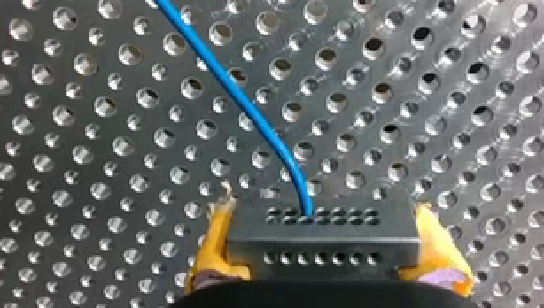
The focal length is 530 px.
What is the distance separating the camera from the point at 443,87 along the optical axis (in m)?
0.223

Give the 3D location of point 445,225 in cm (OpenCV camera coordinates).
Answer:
(8.5, 3.5, 25.4)

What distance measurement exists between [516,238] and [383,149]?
0.086 meters

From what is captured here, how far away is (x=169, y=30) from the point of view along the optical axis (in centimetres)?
22.4

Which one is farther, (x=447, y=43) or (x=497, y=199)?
(x=497, y=199)

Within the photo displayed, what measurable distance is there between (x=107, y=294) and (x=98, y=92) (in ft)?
0.386

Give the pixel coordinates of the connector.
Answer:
[323, 232]

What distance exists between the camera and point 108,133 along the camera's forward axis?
0.249 meters

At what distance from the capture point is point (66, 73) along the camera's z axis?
0.778ft

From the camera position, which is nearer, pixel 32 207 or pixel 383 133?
pixel 383 133

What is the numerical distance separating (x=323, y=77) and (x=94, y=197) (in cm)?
12.6

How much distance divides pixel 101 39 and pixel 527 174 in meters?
0.197

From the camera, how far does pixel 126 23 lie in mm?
224

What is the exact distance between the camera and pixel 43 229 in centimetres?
27.9

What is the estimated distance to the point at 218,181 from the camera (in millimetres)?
256

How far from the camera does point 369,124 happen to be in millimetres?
234

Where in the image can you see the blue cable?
[204,55]

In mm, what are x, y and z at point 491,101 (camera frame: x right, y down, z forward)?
(95, -23, 224)

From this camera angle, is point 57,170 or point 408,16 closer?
point 408,16
